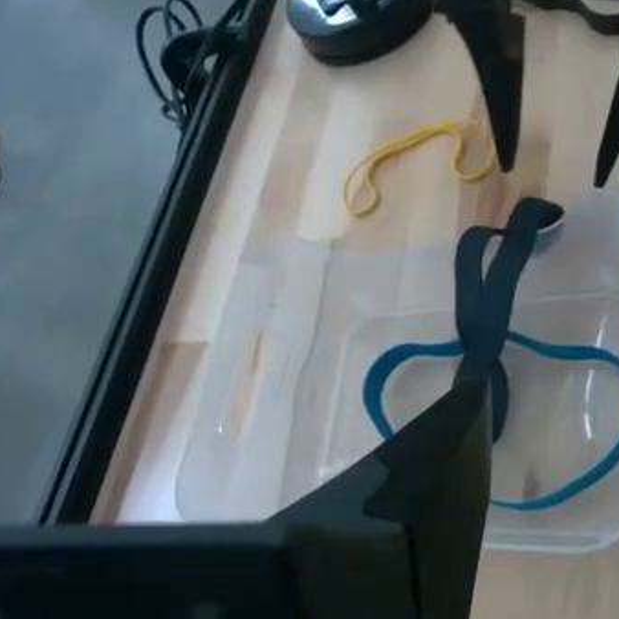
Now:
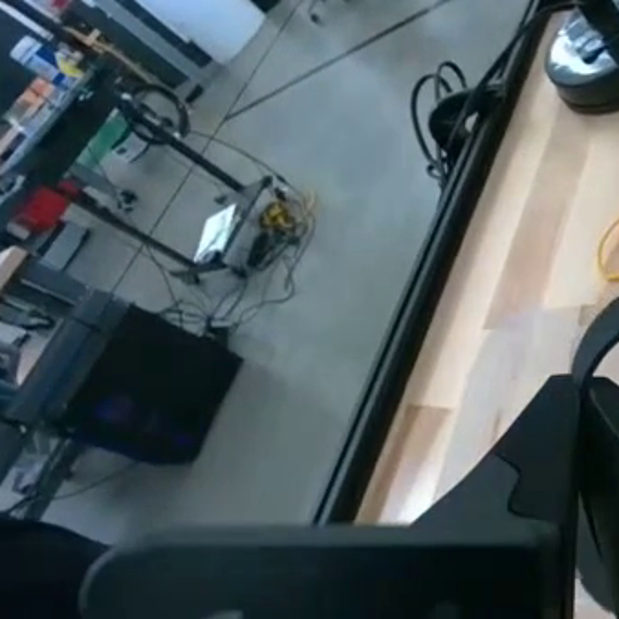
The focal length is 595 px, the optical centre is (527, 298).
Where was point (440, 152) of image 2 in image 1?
[176, 93]
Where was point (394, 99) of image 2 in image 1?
[104, 26]
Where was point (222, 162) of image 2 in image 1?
out of view
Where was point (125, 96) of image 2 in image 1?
out of view
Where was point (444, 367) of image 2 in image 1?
[199, 304]
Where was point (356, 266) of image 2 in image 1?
[69, 225]
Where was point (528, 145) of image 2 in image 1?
[273, 91]
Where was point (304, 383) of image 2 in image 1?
[7, 367]
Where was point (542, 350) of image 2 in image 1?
[298, 279]
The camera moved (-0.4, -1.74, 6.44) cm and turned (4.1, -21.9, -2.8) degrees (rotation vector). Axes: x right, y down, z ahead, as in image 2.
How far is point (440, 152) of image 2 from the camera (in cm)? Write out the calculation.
Match in image 1: (176, 93)
Lens distortion: small
Without the rotation = (176, 93) rotated by (-4.1, 21.9, 2.8) degrees = (448, 153)
Disparity in x = 448 − 440 = 8 px, too small to triangulate
Depth by eye ≈ 53.7 cm
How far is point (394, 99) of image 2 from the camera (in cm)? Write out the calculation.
Match in image 1: (104, 26)
Lens distortion: too large to triangulate
Depth by eye ≈ 300.9 cm
